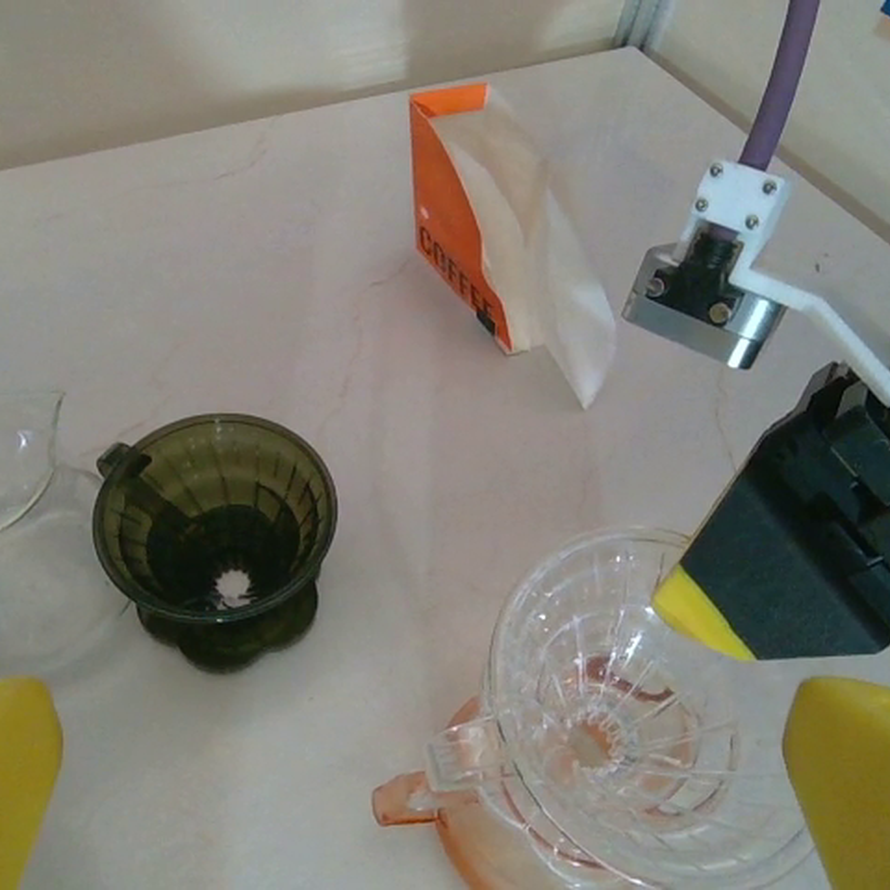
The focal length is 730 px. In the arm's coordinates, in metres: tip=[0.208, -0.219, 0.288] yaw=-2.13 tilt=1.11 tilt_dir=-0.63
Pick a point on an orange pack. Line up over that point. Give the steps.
Orange pack: pixel (449, 241)
Where the gripper would land: below the picture
Gap right in the picture ≈ 0.051 m
Gap up in the picture ≈ 0.387 m
Picture right, in the arm's axes = (cos(yaw), sin(yaw)) = (cos(-2.13), sin(-2.13)) = (-0.531, -0.848)
Picture up, in the arm's axes = (-sin(yaw), cos(yaw)) = (0.848, -0.531)
Move = gap right × picture right + gap up × picture up = 0.051 × (-0.531, -0.848) + 0.387 × (0.848, -0.531) = (0.301, -0.249) m
New position = tip + move = (0.208, -0.219) + (0.301, -0.249) = (0.509, -0.468) m
Length of the move = √(0.301² + (-0.249)²) = 0.391 m
Lined up before the move (within 0.02 m)? 0.391 ≥ 0.02, so no
